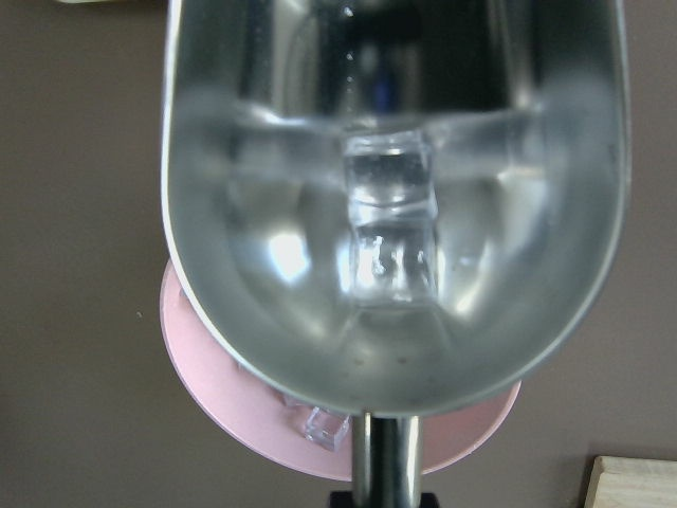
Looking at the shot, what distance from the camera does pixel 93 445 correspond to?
19.46 inches

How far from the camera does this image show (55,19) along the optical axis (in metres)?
0.32

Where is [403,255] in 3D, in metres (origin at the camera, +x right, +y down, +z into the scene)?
(0.018, 0.001, 0.141)

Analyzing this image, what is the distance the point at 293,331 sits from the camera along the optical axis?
0.14 meters

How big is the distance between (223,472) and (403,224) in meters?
0.42

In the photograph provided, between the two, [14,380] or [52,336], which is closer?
[52,336]

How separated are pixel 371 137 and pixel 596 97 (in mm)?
64

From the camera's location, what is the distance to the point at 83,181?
36.4 cm

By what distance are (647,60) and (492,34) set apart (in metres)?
0.18

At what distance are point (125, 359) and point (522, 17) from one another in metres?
0.42

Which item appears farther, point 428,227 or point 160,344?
point 160,344

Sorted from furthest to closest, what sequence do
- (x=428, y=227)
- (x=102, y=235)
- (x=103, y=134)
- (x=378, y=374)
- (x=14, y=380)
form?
(x=14, y=380) > (x=102, y=235) > (x=103, y=134) > (x=428, y=227) > (x=378, y=374)

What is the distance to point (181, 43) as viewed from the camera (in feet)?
0.45

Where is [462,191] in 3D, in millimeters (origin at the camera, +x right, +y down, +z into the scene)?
(37, -19, 148)

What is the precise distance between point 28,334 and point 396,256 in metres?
0.43

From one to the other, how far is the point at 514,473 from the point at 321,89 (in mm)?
375

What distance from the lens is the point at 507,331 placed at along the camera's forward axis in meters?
0.13

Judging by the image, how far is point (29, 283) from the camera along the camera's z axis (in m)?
0.42

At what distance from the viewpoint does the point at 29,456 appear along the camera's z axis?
0.52 meters

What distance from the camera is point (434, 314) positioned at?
137mm

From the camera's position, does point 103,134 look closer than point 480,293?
No

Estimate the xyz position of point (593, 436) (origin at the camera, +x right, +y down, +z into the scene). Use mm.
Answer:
(193, 140, 371)

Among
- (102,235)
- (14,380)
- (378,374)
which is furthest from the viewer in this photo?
(14,380)
